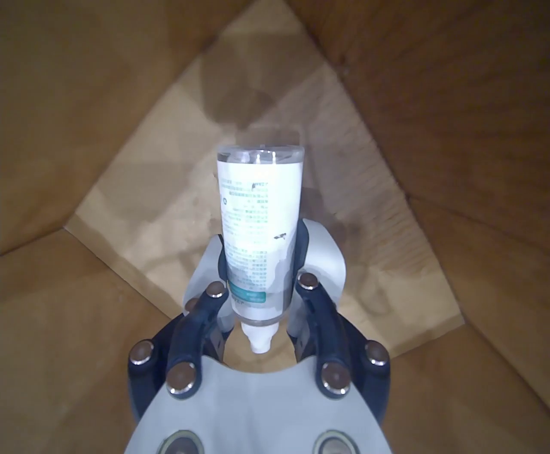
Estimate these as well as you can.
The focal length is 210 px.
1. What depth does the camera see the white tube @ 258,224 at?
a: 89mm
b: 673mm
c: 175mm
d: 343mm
a
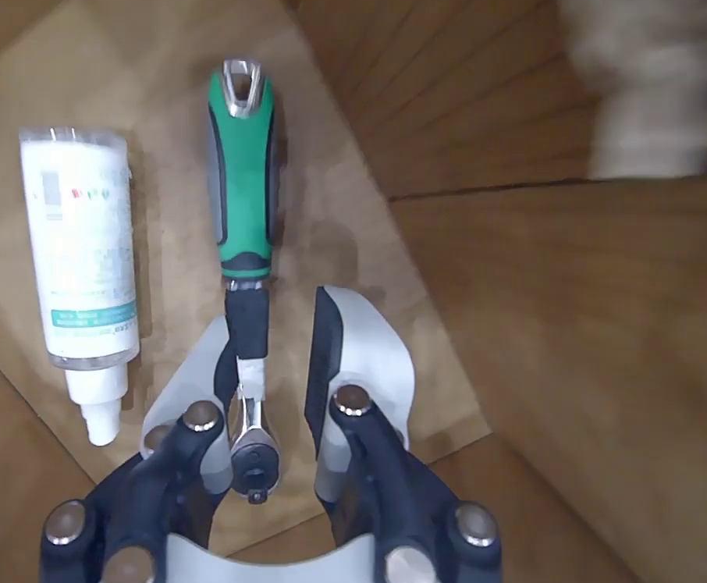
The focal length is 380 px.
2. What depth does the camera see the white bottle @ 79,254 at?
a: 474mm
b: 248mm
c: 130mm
c
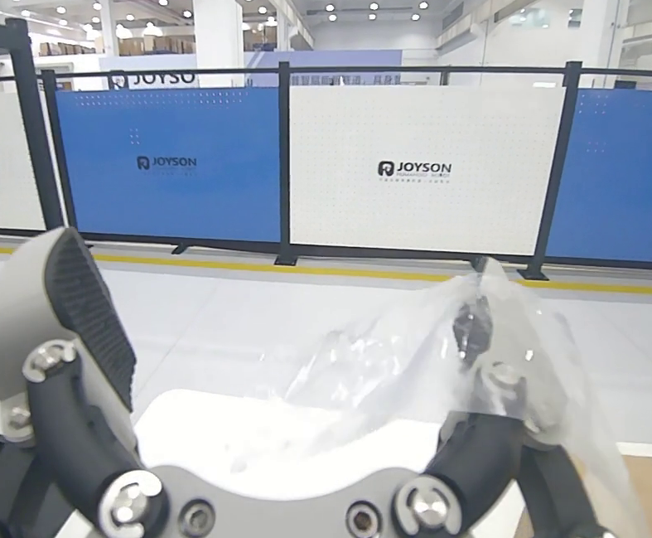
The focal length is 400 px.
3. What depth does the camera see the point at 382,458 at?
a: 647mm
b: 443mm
b
